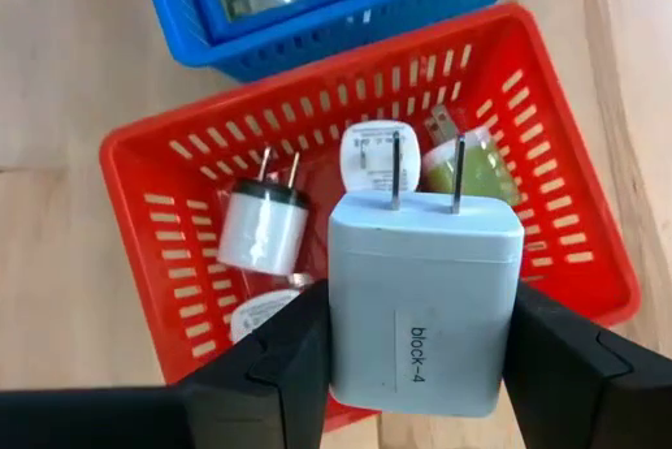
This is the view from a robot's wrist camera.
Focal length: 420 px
Side to side, the width of the pale charger block near (420, 303) is about 3.7 cm.
